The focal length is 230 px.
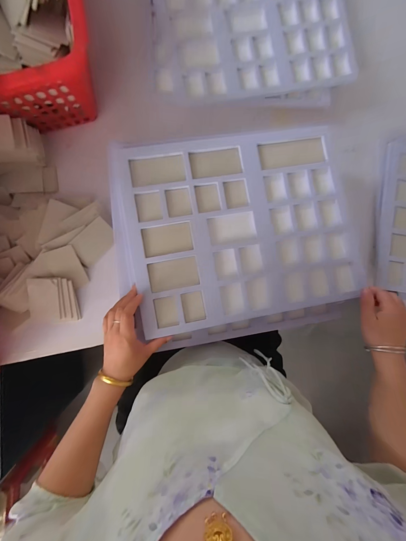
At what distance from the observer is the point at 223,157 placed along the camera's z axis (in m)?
0.435

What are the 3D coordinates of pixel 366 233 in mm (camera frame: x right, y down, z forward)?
(398, -90, 548)

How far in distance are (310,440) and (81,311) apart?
45.8cm

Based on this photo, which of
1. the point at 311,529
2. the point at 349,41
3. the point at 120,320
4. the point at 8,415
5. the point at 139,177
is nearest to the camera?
the point at 311,529

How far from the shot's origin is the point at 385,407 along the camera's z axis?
356mm

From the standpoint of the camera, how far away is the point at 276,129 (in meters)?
0.484

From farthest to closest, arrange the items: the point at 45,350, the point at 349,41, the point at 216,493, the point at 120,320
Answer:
the point at 349,41 > the point at 45,350 > the point at 120,320 > the point at 216,493

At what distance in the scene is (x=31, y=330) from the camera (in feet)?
1.512

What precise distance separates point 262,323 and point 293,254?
152 mm

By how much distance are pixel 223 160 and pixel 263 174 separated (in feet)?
0.272

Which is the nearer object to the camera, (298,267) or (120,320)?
(120,320)

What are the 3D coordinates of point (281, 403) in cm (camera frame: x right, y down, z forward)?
(9.4, 15.9, 26.9)

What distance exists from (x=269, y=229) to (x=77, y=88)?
0.425m

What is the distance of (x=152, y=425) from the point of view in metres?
0.267

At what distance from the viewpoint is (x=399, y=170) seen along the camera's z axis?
1.730ft

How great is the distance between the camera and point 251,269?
1.403ft

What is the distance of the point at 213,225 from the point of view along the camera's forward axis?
42.4 cm

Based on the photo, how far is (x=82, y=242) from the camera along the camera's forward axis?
1.521 ft

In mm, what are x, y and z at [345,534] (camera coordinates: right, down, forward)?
(105, 194, 166)

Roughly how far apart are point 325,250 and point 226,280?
208 millimetres

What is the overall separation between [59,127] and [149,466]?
0.617m

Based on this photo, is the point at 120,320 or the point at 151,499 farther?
the point at 120,320

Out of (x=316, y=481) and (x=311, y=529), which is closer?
(x=311, y=529)
